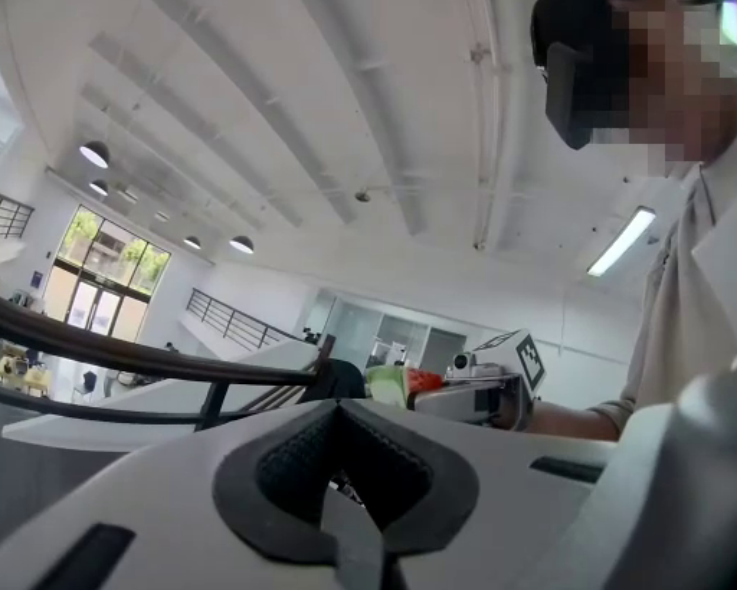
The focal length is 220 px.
depth of pixel (526, 230) ... 2.9 m
farther object (pixel (467, 266) | pixel (446, 200)) ... Pixel (467, 266)
pixel (304, 111) observed depth ... 2.4 m
true distance pixel (374, 210) to pixel (446, 200) ... 1.4 m
pixel (374, 210) camera depth ... 4.0 m
pixel (326, 350) range from camera ... 3.8 m
distance camera to pixel (521, 310) ... 3.3 m
